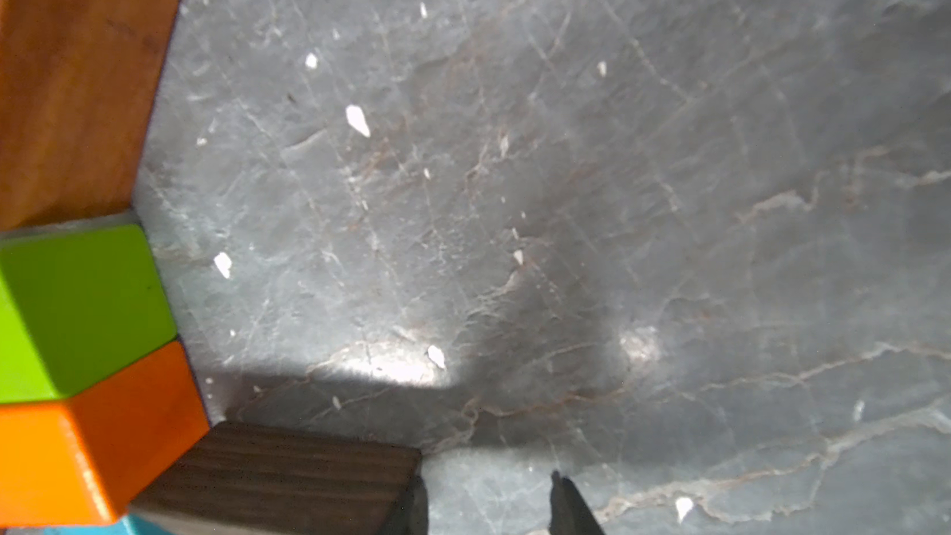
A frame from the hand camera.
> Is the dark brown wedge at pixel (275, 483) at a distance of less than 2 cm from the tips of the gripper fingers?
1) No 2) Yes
1) No
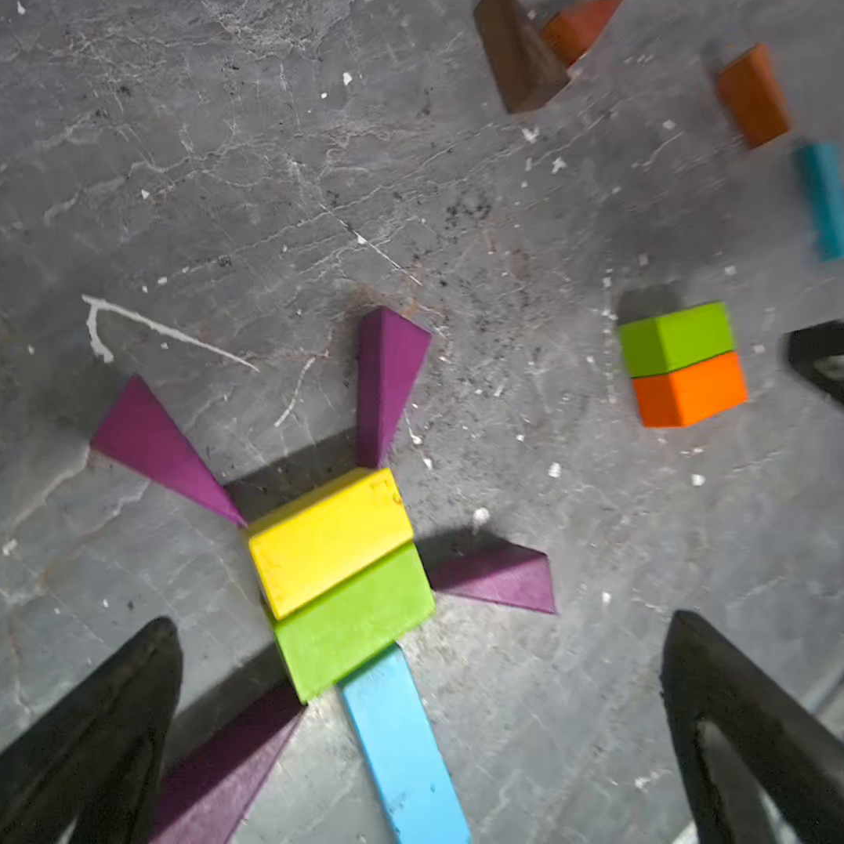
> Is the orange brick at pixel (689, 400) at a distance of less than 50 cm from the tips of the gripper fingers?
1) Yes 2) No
1) Yes
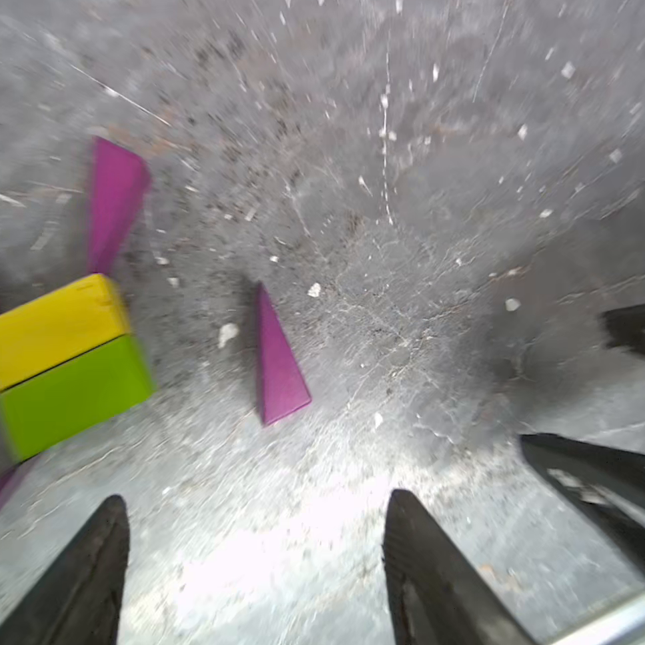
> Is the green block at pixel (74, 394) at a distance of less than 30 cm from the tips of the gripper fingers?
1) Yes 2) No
1) Yes
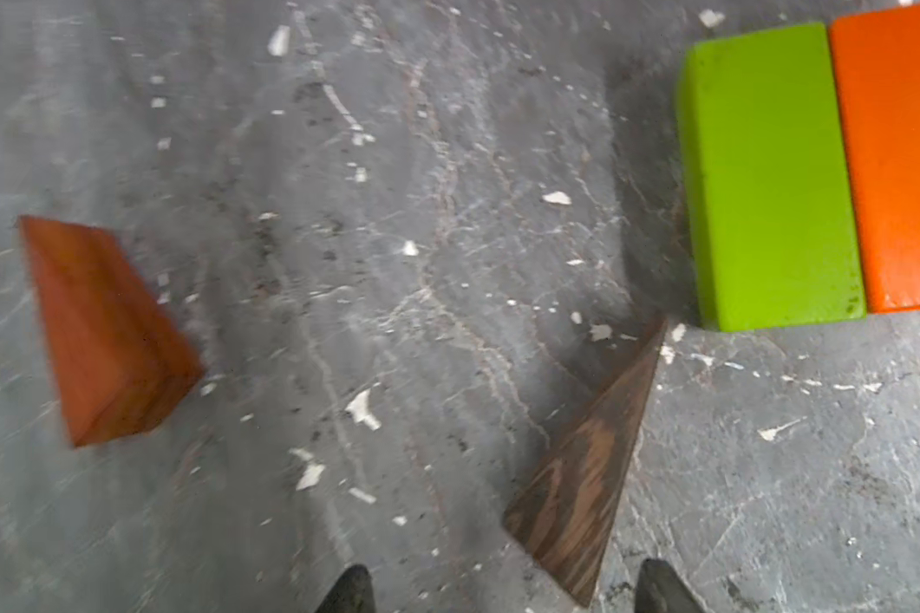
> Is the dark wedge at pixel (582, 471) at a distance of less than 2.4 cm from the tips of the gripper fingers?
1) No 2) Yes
1) No
